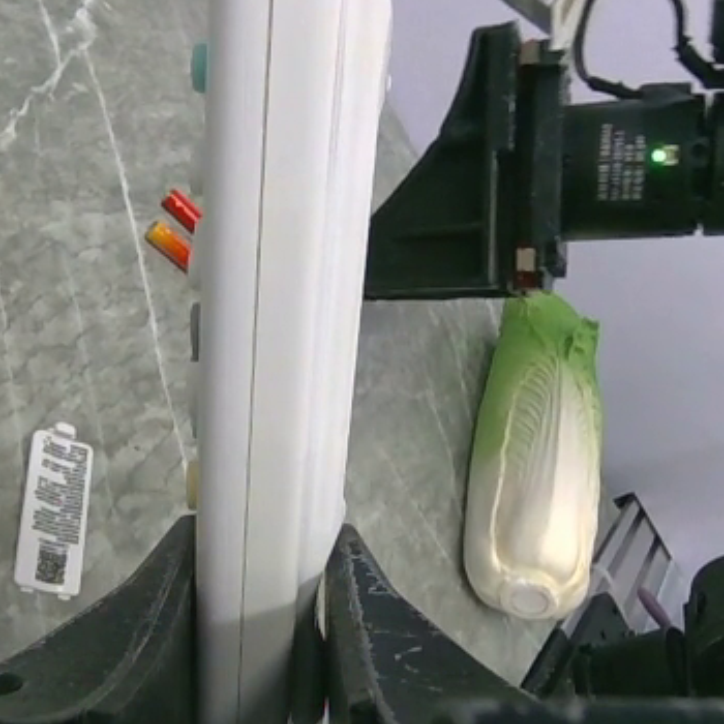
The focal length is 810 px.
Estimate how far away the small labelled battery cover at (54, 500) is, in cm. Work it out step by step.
Real size ≈ 6.0 cm
Endpoints: (46, 591), (62, 424)
Size in pixels = √((62 − 46)² + (591 − 424)²) = 168 px
Distance = focal length × real size ÷ size in pixels = 810 × 6.0 ÷ 168 = 28.9 cm
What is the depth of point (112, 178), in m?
0.385
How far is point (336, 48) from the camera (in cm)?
8.3
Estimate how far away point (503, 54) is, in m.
0.307
